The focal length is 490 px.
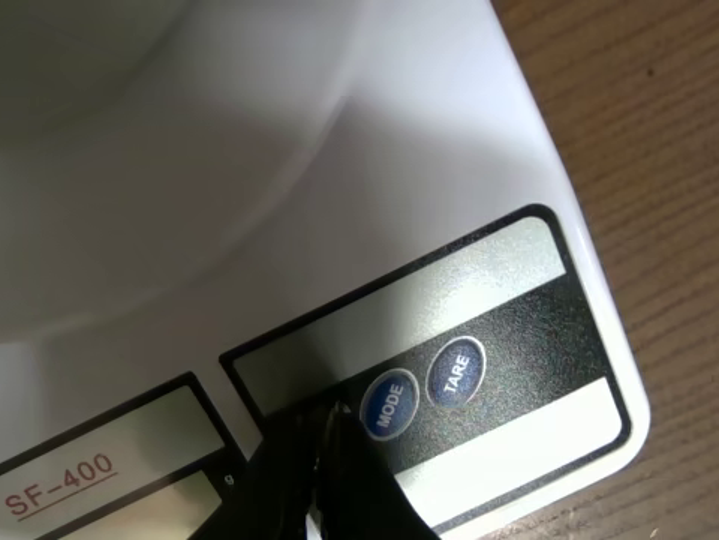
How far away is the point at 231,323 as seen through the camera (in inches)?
3.51

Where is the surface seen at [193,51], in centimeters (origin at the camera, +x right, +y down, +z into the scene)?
(-2.7, -3.6, 7.8)

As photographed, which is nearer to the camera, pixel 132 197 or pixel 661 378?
pixel 132 197

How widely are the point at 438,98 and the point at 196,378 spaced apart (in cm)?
6.8

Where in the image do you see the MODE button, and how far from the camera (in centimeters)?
(384, 401), 9.7 centimeters

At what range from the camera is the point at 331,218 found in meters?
0.089

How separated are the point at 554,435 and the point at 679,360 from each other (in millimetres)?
43

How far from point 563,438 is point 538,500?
0.015 meters

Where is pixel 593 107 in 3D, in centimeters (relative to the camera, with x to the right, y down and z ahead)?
(5.3, -3.7, 11.5)

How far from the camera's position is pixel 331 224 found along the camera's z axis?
8.9cm

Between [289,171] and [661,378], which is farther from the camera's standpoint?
[661,378]

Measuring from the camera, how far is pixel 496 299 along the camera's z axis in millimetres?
96

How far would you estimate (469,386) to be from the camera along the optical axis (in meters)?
0.098

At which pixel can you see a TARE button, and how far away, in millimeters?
(457, 372), 97 millimeters

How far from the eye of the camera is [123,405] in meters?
0.089

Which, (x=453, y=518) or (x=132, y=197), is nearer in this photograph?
(x=132, y=197)

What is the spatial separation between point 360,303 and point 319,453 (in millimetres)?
29

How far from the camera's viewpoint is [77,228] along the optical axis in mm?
80

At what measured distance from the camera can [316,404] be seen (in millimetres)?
94
